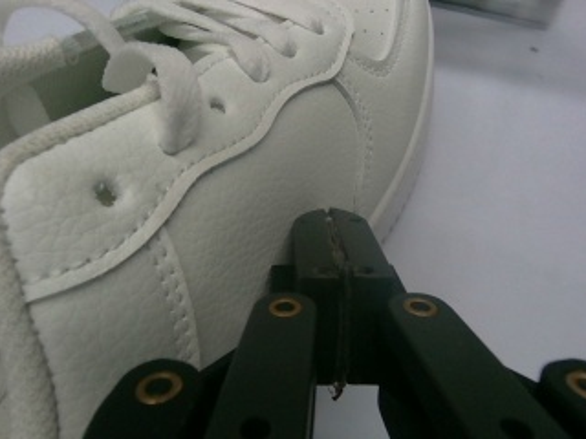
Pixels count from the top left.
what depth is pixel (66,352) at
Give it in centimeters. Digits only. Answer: 7
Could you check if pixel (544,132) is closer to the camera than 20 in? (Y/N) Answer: Y.
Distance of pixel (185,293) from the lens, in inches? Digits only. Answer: 3
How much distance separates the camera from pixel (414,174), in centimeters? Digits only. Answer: 16
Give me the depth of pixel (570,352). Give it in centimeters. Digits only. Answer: 14
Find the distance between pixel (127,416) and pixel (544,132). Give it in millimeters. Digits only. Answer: 188
